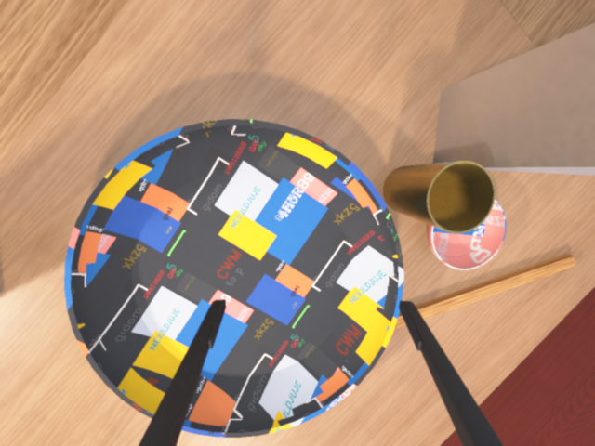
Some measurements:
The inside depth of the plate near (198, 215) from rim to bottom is 0.03 m.
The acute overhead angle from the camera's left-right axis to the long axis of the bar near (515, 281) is 17 degrees.
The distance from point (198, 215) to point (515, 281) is 0.26 m.
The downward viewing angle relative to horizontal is 78 degrees.
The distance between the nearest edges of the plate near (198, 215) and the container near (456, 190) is 0.01 m.
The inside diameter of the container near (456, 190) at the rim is 0.04 m.
